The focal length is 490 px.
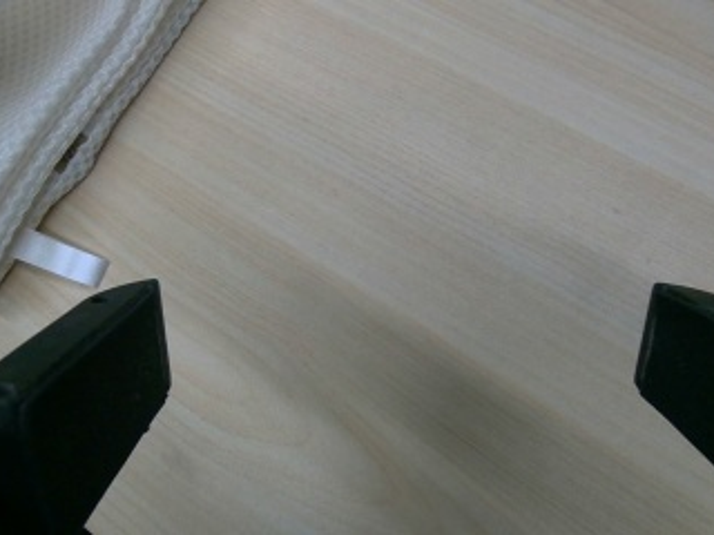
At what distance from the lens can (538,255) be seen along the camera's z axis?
148mm

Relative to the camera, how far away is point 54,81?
16.2cm

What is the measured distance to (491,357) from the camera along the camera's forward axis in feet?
0.471

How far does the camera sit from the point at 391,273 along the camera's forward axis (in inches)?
6.02

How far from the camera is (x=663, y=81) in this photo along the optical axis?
154mm

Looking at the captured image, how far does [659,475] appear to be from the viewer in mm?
131

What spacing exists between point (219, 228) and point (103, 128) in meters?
0.060

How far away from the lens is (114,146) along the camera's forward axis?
176 millimetres

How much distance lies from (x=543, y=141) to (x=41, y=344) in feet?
0.478

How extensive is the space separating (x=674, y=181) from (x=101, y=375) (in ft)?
0.527

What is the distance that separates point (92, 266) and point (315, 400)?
0.090m

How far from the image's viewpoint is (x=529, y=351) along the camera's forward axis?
14.2cm

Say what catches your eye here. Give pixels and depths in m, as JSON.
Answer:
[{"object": "small white tag", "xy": [61, 259], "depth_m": 0.168}]

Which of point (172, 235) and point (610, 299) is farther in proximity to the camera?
point (172, 235)

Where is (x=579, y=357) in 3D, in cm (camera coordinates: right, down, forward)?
(6.4, 2.6, 14.0)

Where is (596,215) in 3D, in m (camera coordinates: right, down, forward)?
(0.074, -0.016, 0.148)

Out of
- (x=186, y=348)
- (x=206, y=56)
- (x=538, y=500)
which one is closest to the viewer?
(x=538, y=500)
